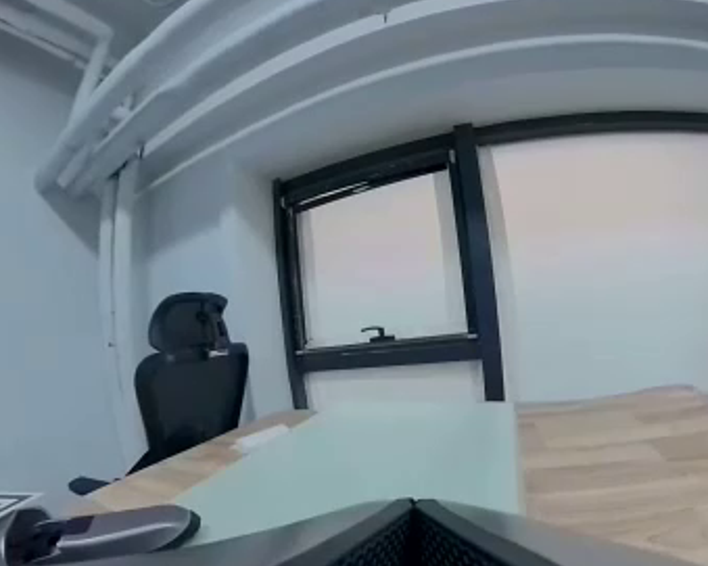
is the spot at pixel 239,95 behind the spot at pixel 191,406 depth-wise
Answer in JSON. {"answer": true}
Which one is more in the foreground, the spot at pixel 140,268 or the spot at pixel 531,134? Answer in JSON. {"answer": "spot at pixel 531,134"}
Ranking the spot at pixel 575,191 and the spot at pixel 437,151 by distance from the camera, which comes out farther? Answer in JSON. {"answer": "spot at pixel 437,151"}
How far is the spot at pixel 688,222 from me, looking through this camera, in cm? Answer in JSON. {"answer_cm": 77.8}
